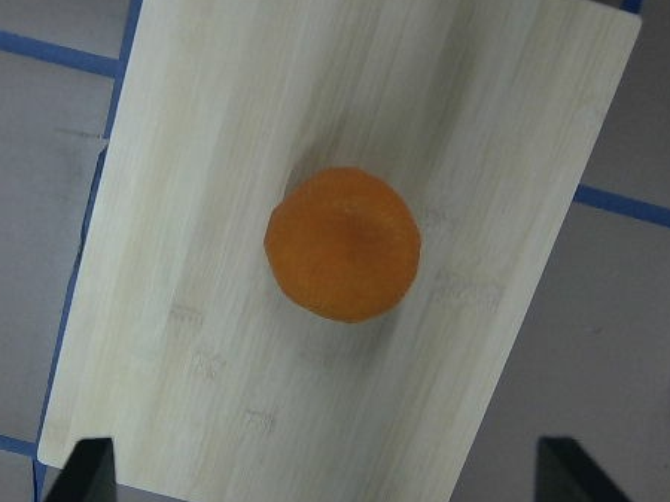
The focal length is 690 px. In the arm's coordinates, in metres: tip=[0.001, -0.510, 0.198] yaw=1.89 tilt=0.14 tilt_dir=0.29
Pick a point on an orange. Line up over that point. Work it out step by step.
Orange: pixel (343, 236)
Spot straight below the gripper: (297, 256)
Offset right in the picture ≈ 0.020 m
Offset up in the picture ≈ 0.010 m
Picture right, in the arm's axes = (cos(yaw), sin(yaw)) = (cos(1.89), sin(1.89)) = (-0.314, 0.949)
Picture up, in the arm's axes = (-sin(yaw), cos(yaw)) = (-0.949, -0.314)
Move = offset right · picture right + offset up · picture up = 0.020 · (-0.314, 0.949) + 0.010 · (-0.949, -0.314) = (-0.016, 0.016) m
Goal = tip + move = (0.001, -0.510) + (-0.016, 0.016) = (-0.015, -0.494) m
Distance to move = √((-0.016)² + 0.016²) = 0.023 m
Lined up before the move (within 0.02 m)? 0.023 ≥ 0.02, so no
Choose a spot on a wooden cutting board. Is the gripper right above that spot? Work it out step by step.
Wooden cutting board: pixel (300, 49)
Spot straight below the gripper: (297, 256)
Offset right in the picture ≈ 0.005 m
Offset up in the picture ≈ 0.087 m
Picture right, in the arm's axes = (cos(yaw), sin(yaw)) = (cos(1.89), sin(1.89)) = (-0.314, 0.949)
Picture up, in the arm's axes = (-sin(yaw), cos(yaw)) = (-0.949, -0.314)
Move = offset right · picture right + offset up · picture up = 0.005 · (-0.314, 0.949) + 0.087 · (-0.949, -0.314) = (-0.084, -0.023) m
Goal = tip + move = (0.001, -0.510) + (-0.084, -0.023) = (-0.083, -0.533) m
Distance to move = √((-0.084)² + (-0.023)²) = 0.087 m
Lined up (within 0.02 m)? 0.087 ≥ 0.02, so no
